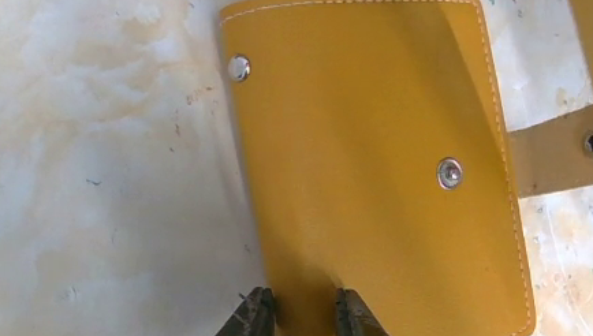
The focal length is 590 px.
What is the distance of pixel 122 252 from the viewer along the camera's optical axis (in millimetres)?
145

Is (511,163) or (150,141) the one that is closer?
(150,141)

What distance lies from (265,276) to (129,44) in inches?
2.71

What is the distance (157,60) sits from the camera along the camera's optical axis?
0.156 metres

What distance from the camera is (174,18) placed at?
0.523ft

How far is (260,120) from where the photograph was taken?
0.150 meters

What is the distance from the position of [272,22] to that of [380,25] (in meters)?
0.030

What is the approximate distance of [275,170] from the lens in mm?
148

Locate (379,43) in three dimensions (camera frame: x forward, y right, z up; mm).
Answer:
(158, 22, 32)

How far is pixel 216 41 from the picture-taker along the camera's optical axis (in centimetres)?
16.2

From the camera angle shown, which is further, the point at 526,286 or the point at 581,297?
the point at 581,297

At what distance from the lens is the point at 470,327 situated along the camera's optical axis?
0.528 ft

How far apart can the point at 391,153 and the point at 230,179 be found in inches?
1.70

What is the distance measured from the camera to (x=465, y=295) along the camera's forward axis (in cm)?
16.1

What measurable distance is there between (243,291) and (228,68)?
0.189 feet

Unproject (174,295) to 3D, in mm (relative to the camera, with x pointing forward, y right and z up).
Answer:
(147, -31, -32)

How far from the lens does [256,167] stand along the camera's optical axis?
15.1 cm

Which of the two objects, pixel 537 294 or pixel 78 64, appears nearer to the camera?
pixel 78 64

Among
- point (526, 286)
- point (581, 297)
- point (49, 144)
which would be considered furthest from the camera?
point (581, 297)

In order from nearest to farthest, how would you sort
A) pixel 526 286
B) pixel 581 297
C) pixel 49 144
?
pixel 49 144
pixel 526 286
pixel 581 297

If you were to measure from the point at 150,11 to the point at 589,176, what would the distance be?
0.124 metres

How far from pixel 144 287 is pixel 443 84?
97 mm

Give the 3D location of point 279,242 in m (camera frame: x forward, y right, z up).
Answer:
(0.148, -0.004, -0.019)
